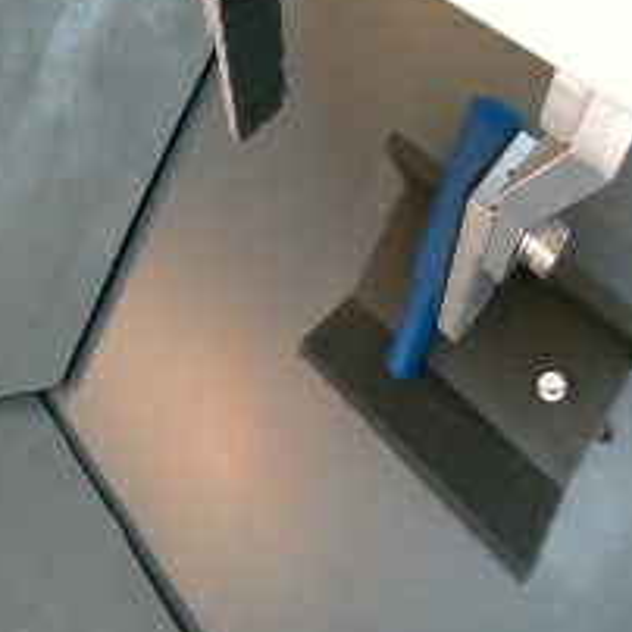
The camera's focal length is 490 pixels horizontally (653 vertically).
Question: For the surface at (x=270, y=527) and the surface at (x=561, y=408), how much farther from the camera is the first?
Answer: 2.3 inches

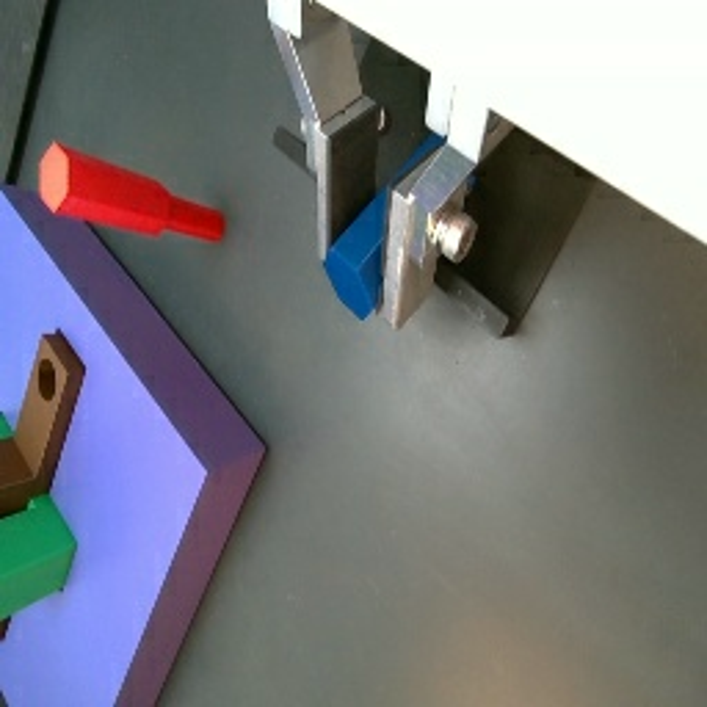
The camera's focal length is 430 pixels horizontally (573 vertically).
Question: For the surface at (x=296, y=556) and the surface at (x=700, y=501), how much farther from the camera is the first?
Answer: 3.4 inches

